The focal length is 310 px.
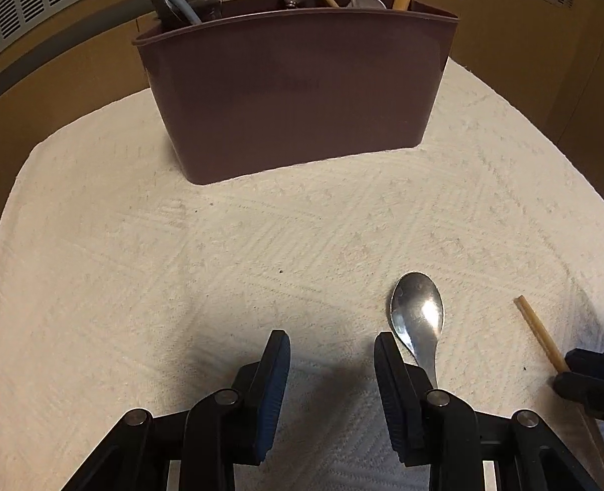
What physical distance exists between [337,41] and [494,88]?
52.6 centimetres

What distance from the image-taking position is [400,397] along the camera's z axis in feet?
0.254

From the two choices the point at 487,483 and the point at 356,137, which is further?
the point at 356,137

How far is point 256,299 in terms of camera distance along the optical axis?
14.9cm

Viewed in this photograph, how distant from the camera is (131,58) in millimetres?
273

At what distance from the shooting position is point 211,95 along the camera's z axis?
146mm

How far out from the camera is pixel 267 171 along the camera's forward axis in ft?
0.659

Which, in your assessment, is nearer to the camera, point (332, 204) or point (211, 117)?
point (211, 117)

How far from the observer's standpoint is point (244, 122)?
16.6 cm

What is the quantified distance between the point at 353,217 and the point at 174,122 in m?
0.118

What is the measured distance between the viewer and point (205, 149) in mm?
174

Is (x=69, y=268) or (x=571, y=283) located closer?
(x=571, y=283)

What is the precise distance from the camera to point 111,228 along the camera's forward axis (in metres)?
0.180

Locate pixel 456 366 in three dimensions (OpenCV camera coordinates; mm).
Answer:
(72, 57, 123)

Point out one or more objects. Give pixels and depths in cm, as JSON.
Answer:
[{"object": "dark maroon utensil holder", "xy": [293, 89], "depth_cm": 15.6}, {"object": "metal spoon", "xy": [418, 314], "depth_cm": 13.3}]

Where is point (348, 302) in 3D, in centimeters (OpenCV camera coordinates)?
(2.2, 2.8, 14.6)

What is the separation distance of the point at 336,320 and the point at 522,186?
0.597 ft

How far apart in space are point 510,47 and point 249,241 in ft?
1.931
